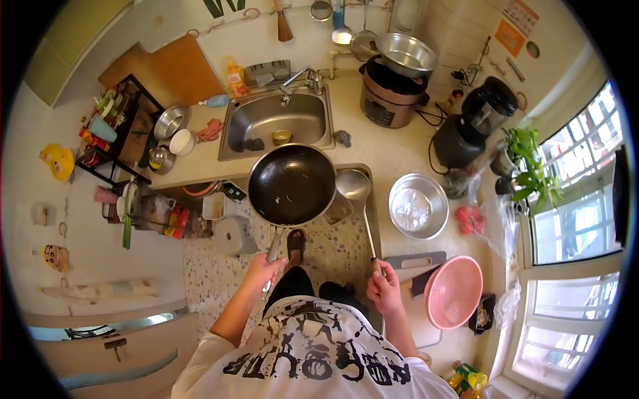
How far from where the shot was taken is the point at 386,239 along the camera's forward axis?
765mm

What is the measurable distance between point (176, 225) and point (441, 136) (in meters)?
1.772

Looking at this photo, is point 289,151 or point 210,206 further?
point 210,206

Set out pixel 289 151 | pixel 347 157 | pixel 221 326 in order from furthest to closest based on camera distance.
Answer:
1. pixel 347 157
2. pixel 289 151
3. pixel 221 326

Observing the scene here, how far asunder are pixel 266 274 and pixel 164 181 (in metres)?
0.977

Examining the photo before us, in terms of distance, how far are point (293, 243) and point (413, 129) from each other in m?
1.135

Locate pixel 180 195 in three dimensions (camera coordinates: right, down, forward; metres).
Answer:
(-1.070, 0.007, 1.399)

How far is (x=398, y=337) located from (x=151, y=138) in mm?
1536

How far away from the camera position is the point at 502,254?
0.540 metres

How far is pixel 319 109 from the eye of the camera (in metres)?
1.140

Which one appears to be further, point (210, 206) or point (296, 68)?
point (210, 206)

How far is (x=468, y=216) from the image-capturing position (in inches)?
26.77

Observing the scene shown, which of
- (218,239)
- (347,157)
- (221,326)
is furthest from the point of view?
(218,239)

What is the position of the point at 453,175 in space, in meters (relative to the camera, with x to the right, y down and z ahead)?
(0.604, -0.087, 0.746)

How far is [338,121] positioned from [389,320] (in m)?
0.841

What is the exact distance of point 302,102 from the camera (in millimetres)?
1137

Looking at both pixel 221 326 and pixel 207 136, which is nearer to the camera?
pixel 221 326

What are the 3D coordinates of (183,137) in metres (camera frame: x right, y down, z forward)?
(-0.689, -0.304, 0.892)

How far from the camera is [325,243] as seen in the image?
1.530m

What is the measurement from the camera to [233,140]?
3.737ft

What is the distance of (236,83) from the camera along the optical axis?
920 millimetres

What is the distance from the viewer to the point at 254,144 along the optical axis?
109.6cm

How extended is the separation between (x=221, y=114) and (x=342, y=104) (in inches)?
26.00
